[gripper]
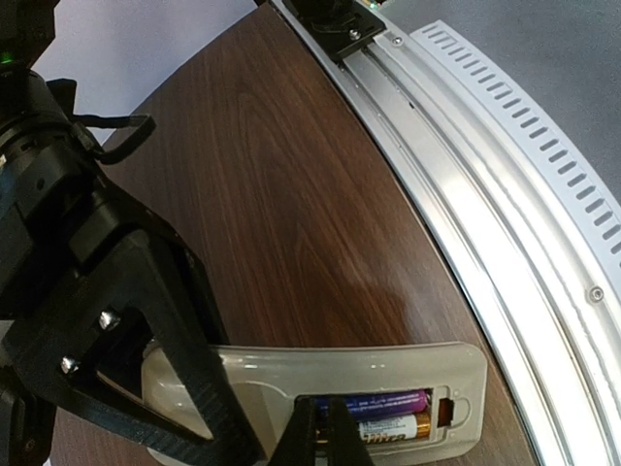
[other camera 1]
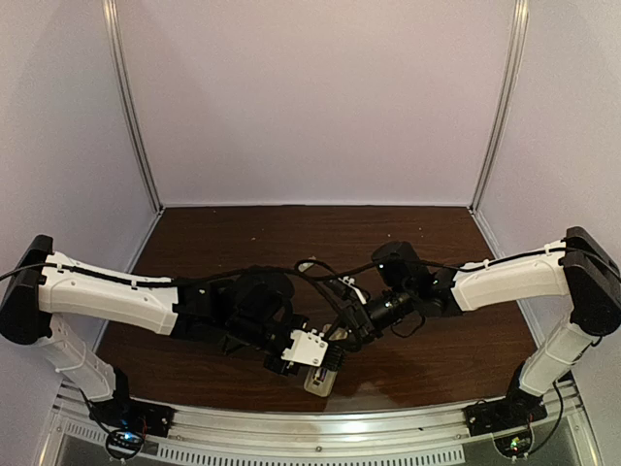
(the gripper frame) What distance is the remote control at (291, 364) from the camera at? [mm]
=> 100 mm
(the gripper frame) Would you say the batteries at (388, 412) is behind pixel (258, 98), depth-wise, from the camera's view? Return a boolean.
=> false
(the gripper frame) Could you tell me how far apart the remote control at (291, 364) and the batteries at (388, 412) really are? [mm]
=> 38 mm
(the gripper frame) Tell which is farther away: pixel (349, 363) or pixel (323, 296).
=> pixel (323, 296)
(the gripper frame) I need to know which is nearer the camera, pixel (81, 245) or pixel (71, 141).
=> pixel (81, 245)
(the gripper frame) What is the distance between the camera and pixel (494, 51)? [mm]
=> 228 mm
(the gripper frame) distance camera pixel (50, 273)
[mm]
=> 68 mm
